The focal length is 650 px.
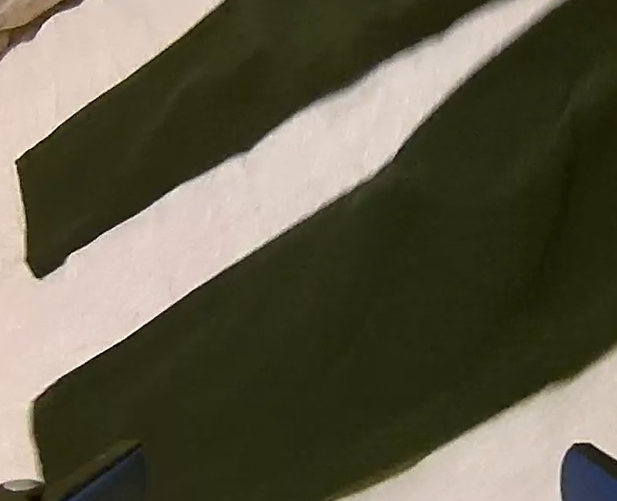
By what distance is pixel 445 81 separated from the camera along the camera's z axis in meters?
0.387

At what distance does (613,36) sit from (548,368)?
198mm

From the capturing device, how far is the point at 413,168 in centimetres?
34.8

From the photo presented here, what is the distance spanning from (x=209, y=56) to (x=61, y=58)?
238 millimetres

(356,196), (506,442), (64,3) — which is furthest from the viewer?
(64,3)

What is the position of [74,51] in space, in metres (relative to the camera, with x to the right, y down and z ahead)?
(-0.249, -0.213, 0.636)

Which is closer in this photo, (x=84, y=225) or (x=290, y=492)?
(x=290, y=492)

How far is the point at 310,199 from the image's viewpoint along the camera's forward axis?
1.274ft

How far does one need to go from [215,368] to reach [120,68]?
13.66 inches

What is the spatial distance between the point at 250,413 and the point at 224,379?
0.026 meters

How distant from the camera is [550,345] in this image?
0.909 feet

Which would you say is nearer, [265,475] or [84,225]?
[265,475]

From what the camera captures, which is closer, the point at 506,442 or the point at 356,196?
the point at 506,442

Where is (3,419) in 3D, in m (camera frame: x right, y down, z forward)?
(-0.227, 0.117, 0.428)

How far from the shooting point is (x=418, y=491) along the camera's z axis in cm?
27.2

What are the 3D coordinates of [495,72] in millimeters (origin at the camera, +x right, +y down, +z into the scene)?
(106, -105, 357)

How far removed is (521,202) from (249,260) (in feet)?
0.522

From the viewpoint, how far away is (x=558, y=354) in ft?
0.898

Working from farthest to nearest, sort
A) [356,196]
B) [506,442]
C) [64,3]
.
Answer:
[64,3] > [356,196] > [506,442]

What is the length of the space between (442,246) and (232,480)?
15.9cm

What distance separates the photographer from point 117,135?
1.679 ft

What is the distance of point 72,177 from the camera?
0.517 metres

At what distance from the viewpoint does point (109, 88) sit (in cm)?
55.4
